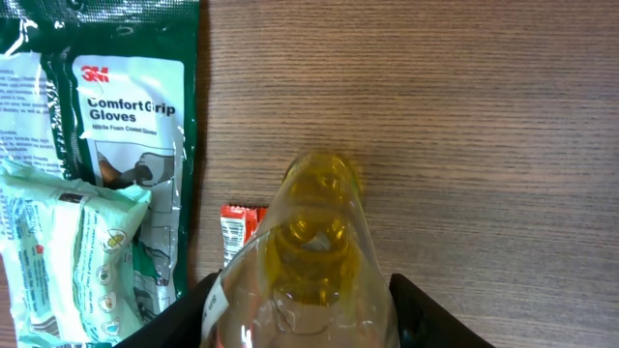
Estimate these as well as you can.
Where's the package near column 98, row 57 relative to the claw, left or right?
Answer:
Left.
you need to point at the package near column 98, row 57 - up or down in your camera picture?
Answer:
Up.
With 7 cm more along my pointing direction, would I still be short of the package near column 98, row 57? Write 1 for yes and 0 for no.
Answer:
1
